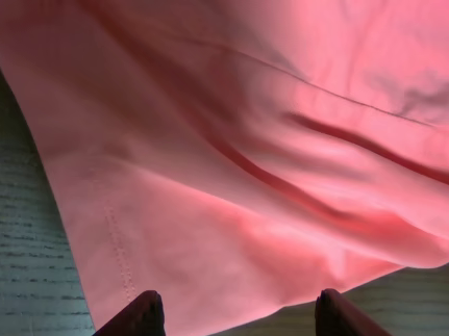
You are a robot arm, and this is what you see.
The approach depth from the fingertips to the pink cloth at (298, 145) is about 0.09 meters.
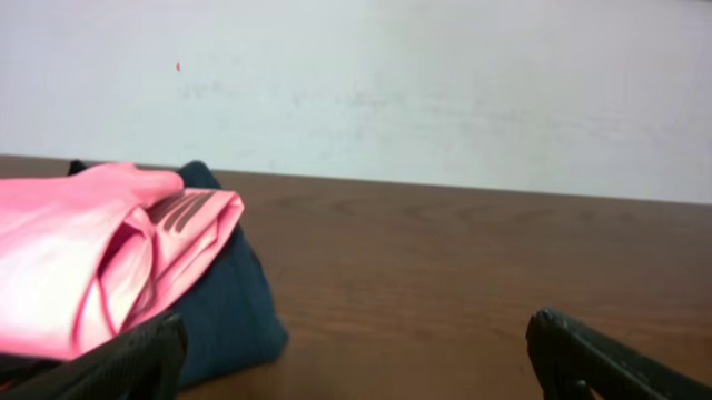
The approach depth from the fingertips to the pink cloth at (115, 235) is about 0.14 meters.
